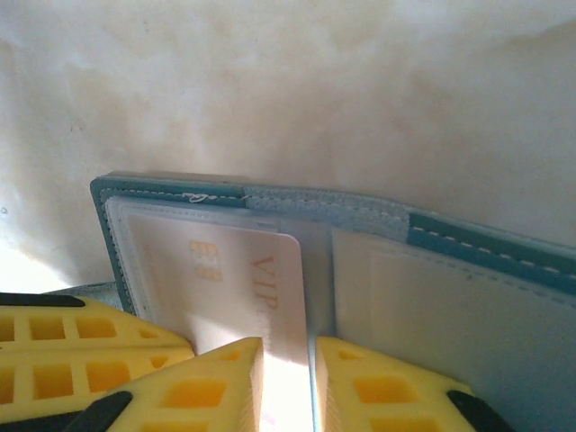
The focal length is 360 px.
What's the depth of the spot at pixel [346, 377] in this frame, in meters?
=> Looks like 0.069 m.
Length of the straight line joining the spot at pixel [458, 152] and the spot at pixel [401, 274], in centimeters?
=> I'd say 2.6 cm.
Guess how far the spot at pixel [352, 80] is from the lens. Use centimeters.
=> Maybe 6.9 cm.
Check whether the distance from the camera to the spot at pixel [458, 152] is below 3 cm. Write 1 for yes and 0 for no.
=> 0
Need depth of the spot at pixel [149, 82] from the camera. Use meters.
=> It's about 0.091 m away.
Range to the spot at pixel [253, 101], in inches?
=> 3.2 in.
